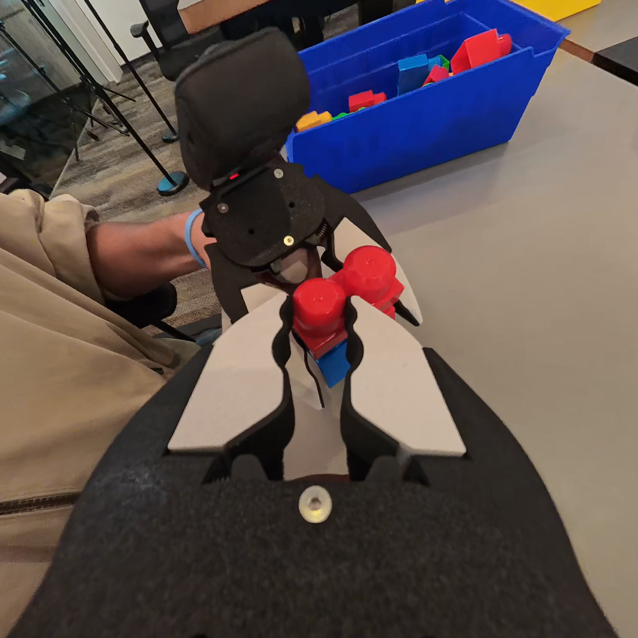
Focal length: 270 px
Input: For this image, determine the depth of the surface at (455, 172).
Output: Roughly 34.6 cm
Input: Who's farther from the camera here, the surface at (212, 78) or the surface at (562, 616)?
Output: The surface at (212, 78)
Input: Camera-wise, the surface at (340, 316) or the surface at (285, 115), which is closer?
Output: The surface at (285, 115)
